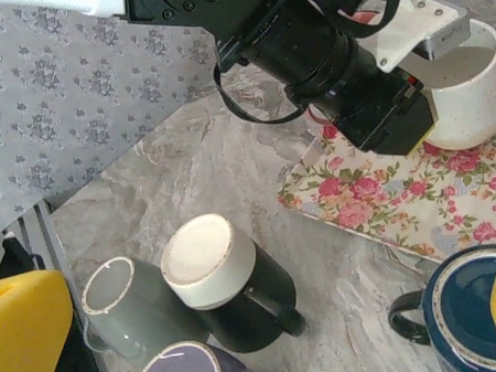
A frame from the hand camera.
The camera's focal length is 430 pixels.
Input: Please say which is closer to the gripper's fingertips: the blue mug at pixel (463, 314) or the speckled mug at pixel (470, 96).
A) the blue mug B) the speckled mug
Output: A
Input: quick one: does the blue mug at pixel (463, 314) move right or left to get to the black mug at pixel (243, 286)?
A) right B) left
Output: B
Input: Picture-wise, does getting the speckled mug at pixel (470, 96) to the black mug at pixel (243, 286) require moving it down or up?
A) up B) down
Output: B
